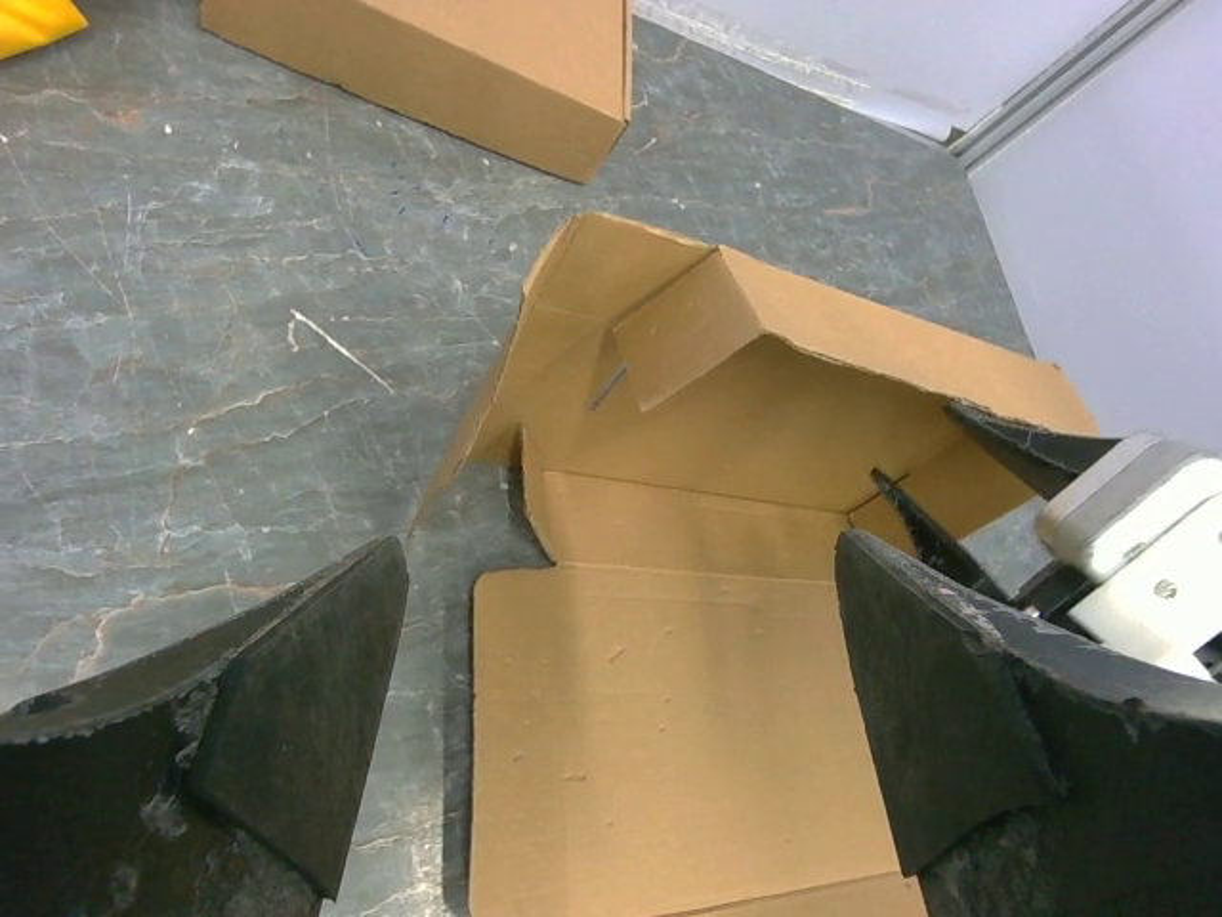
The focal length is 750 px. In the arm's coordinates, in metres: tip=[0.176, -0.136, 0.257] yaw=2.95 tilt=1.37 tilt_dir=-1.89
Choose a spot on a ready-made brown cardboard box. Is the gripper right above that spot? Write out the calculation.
Ready-made brown cardboard box: at (697, 402)
Where the gripper would land: (339, 705)
Offset right in the image ~ 0.142 m
Offset up in the image ~ 0.155 m
Image right, in the arm's axes = (cos(yaw), sin(yaw)) = (cos(2.95), sin(2.95)) = (-0.982, 0.190)
Image up, in the arm's axes = (-sin(yaw), cos(yaw)) = (-0.190, -0.982)
Move = offset right * image right + offset up * image up = 0.142 * (-0.982, 0.190) + 0.155 * (-0.190, -0.982) = (-0.169, -0.125) m
Target = tip + move = (0.176, -0.136) + (-0.169, -0.125) = (0.007, -0.261) m
Length of the move = sqrt((-0.169)**2 + (-0.125)**2) = 0.210 m
Lined up (within 0.02 m)? 0.210 >= 0.02, so no
